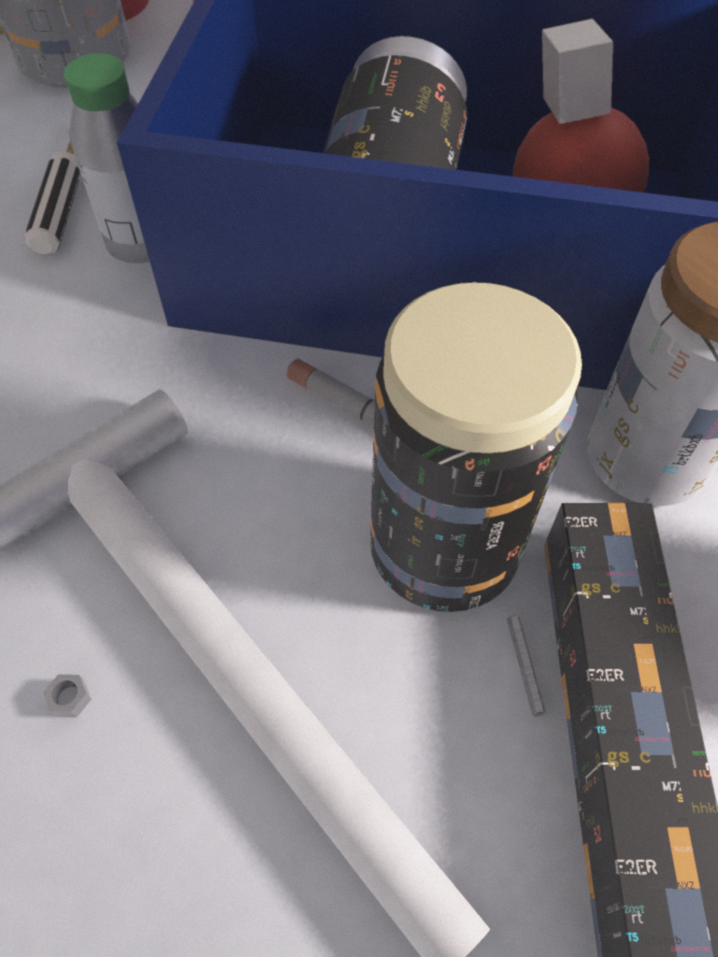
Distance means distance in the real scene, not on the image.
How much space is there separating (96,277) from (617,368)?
1.008 feet

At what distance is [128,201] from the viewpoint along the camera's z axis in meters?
0.46

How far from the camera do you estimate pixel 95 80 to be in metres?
0.41

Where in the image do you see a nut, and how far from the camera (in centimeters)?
(59, 687), 35.6 centimeters

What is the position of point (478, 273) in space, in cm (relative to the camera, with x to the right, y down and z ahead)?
(5.7, -9.9, 39.7)

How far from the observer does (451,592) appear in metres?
0.36

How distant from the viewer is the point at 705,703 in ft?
1.18

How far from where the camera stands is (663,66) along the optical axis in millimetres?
487

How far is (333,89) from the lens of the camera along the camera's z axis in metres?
0.54

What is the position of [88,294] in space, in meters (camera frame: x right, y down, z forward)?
(-0.159, -0.108, 0.487)

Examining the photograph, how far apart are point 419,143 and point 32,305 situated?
24.0cm

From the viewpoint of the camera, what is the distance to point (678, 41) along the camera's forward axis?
474 millimetres

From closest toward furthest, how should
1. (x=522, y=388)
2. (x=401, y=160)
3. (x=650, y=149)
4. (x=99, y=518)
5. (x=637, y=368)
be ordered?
(x=522, y=388) → (x=637, y=368) → (x=99, y=518) → (x=401, y=160) → (x=650, y=149)

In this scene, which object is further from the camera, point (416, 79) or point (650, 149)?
point (650, 149)

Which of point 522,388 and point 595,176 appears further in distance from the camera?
point 595,176

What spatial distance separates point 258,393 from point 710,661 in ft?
0.85

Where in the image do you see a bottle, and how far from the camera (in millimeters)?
(99,150), 435 millimeters

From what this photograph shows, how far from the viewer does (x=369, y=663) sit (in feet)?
1.21

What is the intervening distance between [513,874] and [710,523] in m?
0.19
